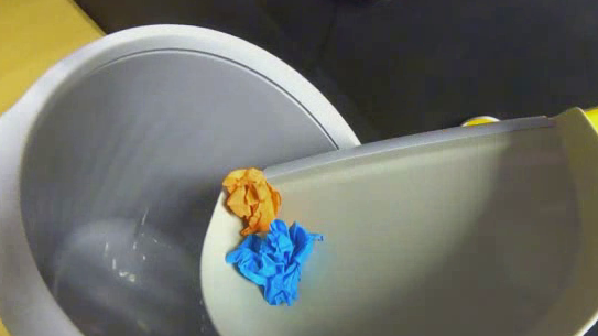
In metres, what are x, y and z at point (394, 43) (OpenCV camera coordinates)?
(0.075, -0.128, 0.289)

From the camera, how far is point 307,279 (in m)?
0.177

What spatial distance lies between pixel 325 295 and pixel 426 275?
0.053 meters

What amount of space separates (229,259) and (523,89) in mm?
278

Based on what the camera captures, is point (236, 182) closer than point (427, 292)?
No

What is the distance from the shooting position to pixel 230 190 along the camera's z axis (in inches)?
8.11

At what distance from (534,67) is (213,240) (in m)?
0.284

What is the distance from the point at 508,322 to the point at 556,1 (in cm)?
26.8

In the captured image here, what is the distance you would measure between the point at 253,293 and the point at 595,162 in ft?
0.616

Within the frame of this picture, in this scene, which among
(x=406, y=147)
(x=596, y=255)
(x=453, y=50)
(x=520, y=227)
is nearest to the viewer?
(x=596, y=255)

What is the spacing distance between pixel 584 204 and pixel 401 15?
226mm

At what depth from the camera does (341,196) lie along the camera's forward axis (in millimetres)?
194

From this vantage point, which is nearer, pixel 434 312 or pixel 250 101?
pixel 434 312

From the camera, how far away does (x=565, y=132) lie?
0.149 m

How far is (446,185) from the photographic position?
168 millimetres

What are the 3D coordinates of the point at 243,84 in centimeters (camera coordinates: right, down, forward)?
(-3.7, -6.0, 21.6)

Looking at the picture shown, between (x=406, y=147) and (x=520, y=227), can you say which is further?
(x=406, y=147)

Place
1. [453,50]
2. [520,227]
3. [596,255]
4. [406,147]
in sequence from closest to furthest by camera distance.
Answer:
[596,255] → [520,227] → [406,147] → [453,50]

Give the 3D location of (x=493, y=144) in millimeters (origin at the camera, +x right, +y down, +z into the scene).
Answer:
(101, -18, 167)

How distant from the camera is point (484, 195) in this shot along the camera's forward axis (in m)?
0.157

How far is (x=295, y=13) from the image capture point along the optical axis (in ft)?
1.006

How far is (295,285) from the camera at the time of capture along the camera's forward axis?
17.6cm

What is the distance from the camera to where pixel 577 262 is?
112 mm
